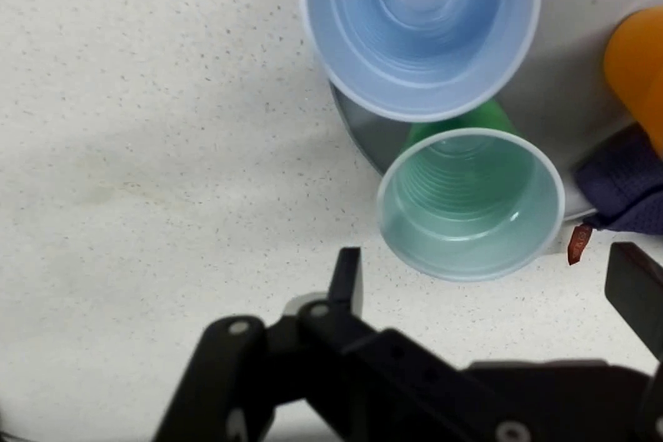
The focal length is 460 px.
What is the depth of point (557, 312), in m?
0.429
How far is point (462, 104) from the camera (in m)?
0.196
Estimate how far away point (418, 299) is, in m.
0.426
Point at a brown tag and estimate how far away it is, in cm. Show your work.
Position in the image: (579, 244)
Endpoints: (570, 264), (585, 223)
Apparent size = √((585 - 570)² + (264 - 223)²) = 44 px
True size ≈ 3.6 cm
Distance from the camera = focal length · true size / apparent size = 460 · 3.6 / 44 = 37.6 cm
